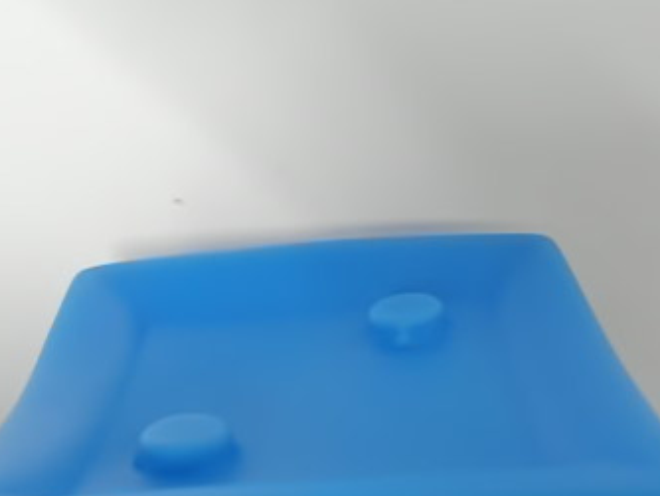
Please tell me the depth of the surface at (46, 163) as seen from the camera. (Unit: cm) 11.8 centimetres
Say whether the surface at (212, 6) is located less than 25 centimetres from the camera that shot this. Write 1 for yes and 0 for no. 1
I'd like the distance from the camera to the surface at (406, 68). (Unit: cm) 11.4 centimetres
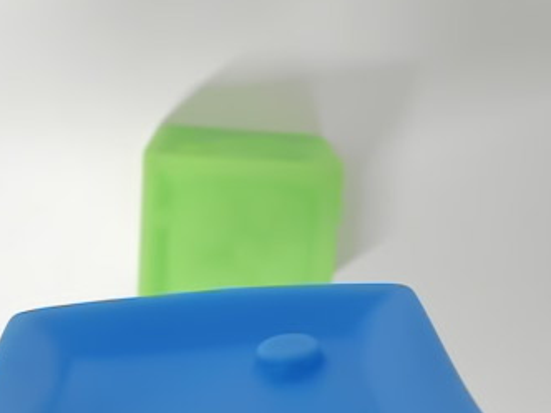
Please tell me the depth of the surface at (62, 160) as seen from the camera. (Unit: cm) 27.0 centimetres
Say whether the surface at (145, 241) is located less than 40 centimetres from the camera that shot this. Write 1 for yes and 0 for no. 1
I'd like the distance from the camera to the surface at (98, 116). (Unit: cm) 26.8 centimetres
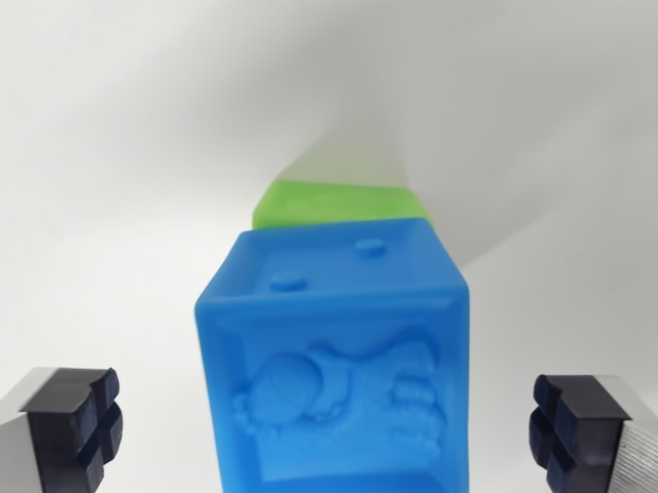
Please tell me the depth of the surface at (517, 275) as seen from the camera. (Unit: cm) 20.9 centimetres
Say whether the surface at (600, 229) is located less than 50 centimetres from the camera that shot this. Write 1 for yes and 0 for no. 1
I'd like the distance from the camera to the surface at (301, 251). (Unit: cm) 13.2 centimetres
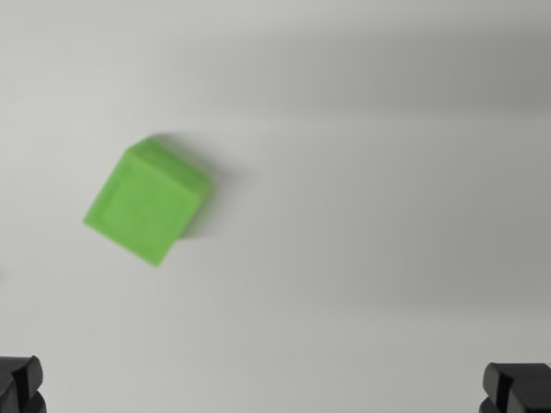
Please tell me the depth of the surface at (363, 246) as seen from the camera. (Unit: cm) 39.6 centimetres
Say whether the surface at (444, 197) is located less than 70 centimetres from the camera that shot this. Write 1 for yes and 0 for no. 1
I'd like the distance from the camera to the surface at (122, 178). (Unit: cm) 33.4 centimetres
